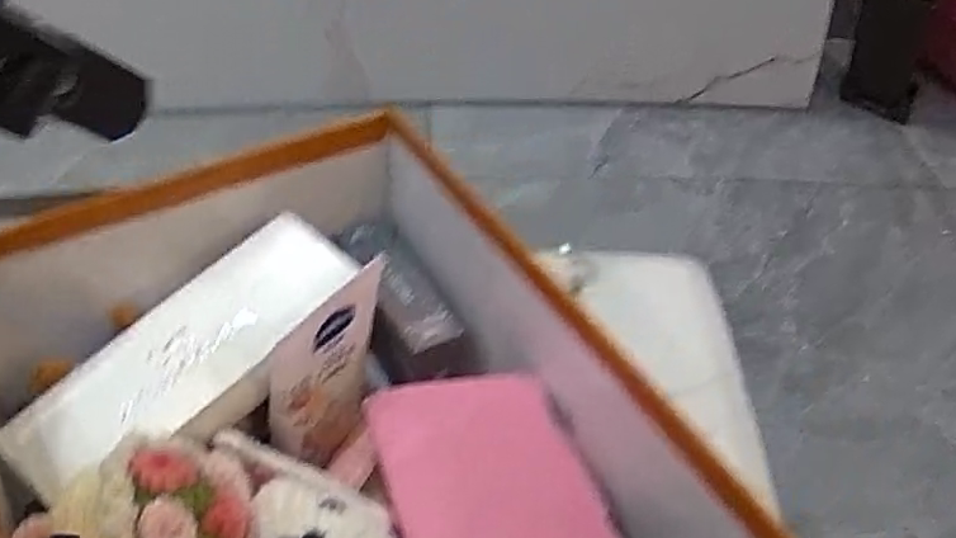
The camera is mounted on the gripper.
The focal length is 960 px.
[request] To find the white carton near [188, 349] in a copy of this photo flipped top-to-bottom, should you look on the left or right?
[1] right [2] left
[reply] [2] left
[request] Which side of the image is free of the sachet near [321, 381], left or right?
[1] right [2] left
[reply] [1] right
